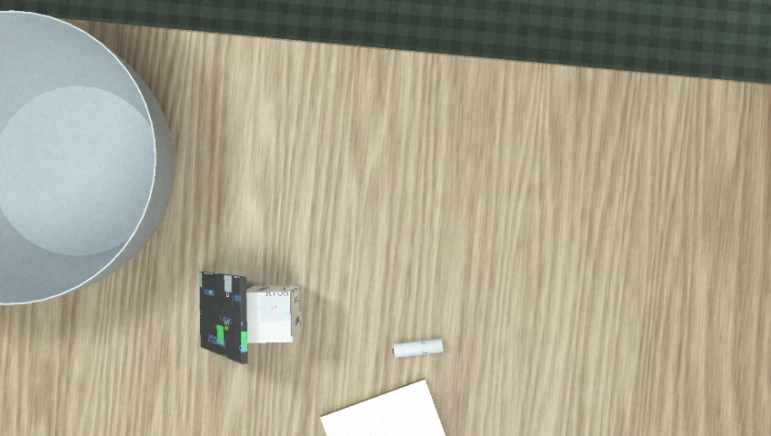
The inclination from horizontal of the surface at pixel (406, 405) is 0 deg.
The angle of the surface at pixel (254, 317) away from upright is 90 deg.
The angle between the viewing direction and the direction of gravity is 1 deg.
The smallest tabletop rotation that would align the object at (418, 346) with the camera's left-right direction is 7 deg.
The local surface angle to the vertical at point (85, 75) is 25 deg.
